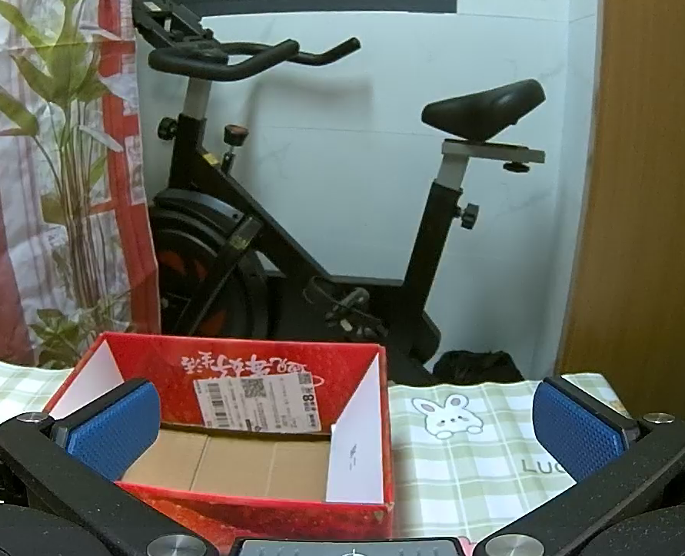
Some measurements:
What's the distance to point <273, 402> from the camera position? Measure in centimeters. About 61.5 centimeters
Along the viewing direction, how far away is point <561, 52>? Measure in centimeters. About 121.8 centimeters
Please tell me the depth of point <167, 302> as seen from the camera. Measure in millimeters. About 1410 millimeters
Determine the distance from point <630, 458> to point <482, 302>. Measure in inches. About 58.2 inches
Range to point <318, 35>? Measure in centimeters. About 137.1 centimeters
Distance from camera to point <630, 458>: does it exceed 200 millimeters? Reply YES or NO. NO
